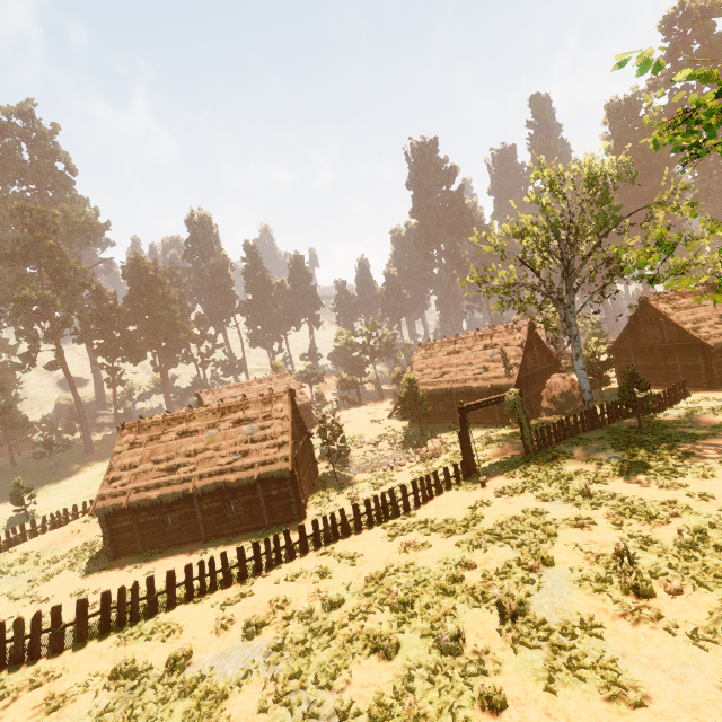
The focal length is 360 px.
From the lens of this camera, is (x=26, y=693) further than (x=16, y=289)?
No

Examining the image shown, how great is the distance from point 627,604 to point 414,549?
6.50 metres

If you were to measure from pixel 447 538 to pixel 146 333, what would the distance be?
62.3 m

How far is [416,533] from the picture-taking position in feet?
47.7

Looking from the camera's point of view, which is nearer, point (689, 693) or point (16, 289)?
point (689, 693)

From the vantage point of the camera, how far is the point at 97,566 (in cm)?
2172

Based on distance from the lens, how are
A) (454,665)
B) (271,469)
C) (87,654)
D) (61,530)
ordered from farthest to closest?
1. (61,530)
2. (271,469)
3. (87,654)
4. (454,665)

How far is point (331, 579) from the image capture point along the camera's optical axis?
12.4 metres

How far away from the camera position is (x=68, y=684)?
976 centimetres

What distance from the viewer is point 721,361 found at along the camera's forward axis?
92.1 ft

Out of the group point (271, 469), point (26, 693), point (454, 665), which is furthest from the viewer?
point (271, 469)

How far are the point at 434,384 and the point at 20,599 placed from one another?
3169 centimetres

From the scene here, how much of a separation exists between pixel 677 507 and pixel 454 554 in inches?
294

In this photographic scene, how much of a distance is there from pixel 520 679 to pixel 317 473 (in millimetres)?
24256

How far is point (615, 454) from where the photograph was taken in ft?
57.0

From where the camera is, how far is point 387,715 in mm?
7113

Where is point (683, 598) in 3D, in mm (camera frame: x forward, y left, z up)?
(8141, -7263, -5355)

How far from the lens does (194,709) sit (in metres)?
8.42

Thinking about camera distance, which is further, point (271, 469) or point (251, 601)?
point (271, 469)

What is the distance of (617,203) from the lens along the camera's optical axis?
69375mm

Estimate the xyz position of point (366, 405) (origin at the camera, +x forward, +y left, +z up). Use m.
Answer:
(56.41, -0.79, -6.96)

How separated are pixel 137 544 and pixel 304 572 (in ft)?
51.1

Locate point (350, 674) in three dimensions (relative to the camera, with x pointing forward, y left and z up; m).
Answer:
(8.22, 0.24, -7.13)
